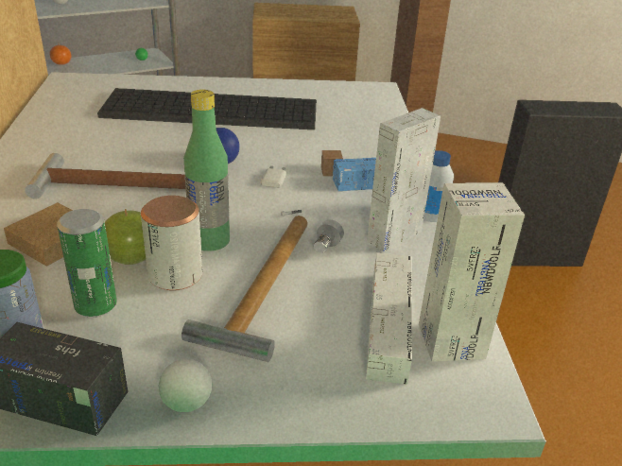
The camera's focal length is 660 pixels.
| the box @ (402,177) depth estimate | 93.8 cm |
| camera-to-point (469,252) distance | 71.4 cm |
| the hammer @ (249,306) depth | 83.7 cm |
| distance camera to the block @ (329,161) | 116.6 cm |
| camera range to point (52,251) | 92.6 cm |
| point (235,144) depth from viewpoint | 116.8 cm |
| farther from camera (point (247,104) vs point (263,177)) | Point (247,104) |
| point (178,142) camera depth | 126.5 cm |
